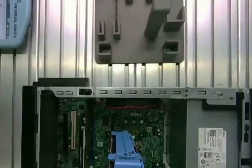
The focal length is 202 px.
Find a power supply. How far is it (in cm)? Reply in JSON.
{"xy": [212, 144], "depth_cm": 31.3}
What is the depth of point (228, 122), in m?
0.312
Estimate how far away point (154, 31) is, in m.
0.437
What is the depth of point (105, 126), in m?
0.466
